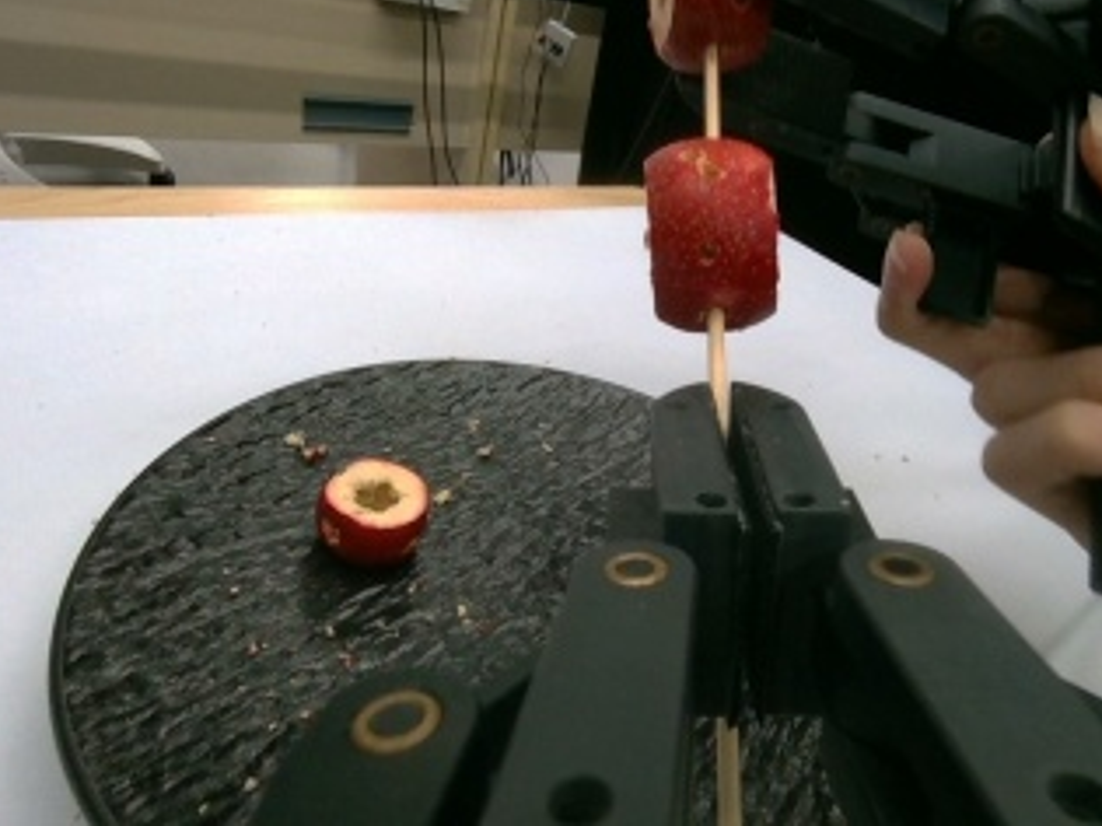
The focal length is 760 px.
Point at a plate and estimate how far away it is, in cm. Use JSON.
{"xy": [162, 582], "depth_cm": 17.7}
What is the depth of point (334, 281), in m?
0.360
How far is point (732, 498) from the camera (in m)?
0.082
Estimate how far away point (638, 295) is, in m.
0.437
